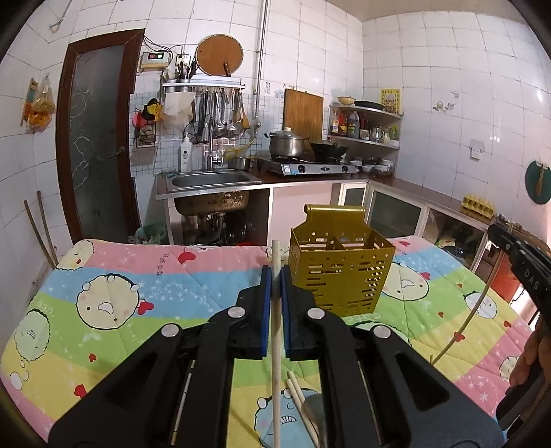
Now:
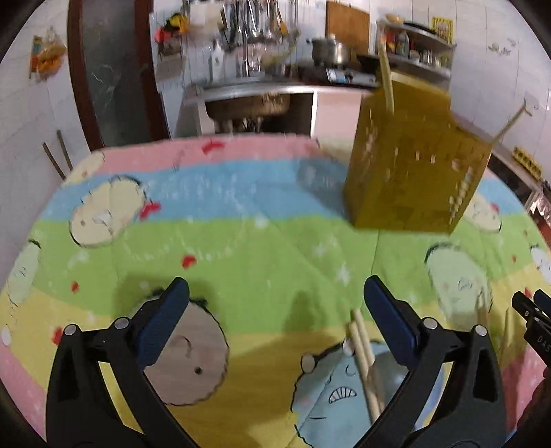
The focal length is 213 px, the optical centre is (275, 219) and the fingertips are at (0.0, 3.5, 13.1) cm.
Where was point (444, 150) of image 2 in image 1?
[349, 262]
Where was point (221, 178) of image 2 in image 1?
[195, 285]
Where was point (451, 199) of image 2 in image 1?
[363, 292]
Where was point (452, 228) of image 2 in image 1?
[373, 308]
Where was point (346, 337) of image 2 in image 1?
[286, 387]
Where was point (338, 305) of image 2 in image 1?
[279, 369]
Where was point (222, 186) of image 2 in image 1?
[197, 292]
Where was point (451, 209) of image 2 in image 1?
[367, 297]
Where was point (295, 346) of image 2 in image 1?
[253, 393]
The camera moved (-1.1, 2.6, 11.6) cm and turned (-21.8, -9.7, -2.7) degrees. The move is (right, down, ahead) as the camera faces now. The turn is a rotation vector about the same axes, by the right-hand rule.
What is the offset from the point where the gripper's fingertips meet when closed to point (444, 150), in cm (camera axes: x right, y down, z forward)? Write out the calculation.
Match in image 1: (349, 262)
Lens distortion: too large to triangulate
Depth ≈ 14.3 cm
Right of the camera ≈ 15.6 cm
Down from the camera ≈ -6.4 cm
Offset = (right, down, depth) - fingertips = (15.6, -6.4, 14.3) - (0.0, 3.5, 13.1) = (15.6, -9.9, 1.2) cm
Between the fingers? no
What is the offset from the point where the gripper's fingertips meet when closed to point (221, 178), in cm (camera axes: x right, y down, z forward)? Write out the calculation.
Match in image 1: (195, 285)
Lens distortion: too large to triangulate
Depth ≈ 27.1 cm
Right of the camera ≈ -7.0 cm
Down from the camera ≈ -5.4 cm
Offset = (right, down, depth) - fingertips = (-7.0, -5.4, 27.1) - (0.0, 3.5, 13.1) = (-7.0, -8.9, 14.0) cm
Between the fingers? no
